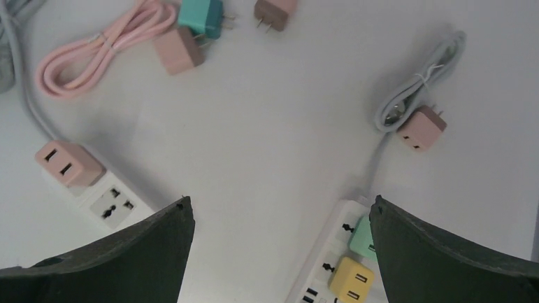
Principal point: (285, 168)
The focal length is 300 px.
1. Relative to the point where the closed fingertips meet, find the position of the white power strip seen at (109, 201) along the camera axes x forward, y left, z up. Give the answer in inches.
(6.3, 7.1, -0.7)
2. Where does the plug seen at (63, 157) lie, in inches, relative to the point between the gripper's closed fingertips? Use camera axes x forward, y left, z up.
(4.6, 7.7, 1.0)
